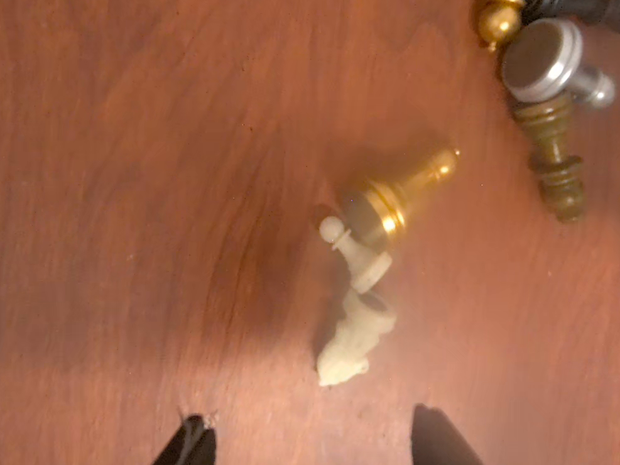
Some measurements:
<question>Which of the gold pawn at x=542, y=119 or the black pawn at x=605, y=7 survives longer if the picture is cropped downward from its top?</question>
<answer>the gold pawn</answer>
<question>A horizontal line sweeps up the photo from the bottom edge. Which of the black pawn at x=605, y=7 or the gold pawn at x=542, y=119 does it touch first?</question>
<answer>the gold pawn</answer>
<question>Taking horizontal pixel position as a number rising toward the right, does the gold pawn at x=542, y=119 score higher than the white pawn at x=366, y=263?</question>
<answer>yes</answer>
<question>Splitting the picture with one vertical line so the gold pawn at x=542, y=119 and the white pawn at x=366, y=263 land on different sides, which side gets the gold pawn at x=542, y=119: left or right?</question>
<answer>right</answer>
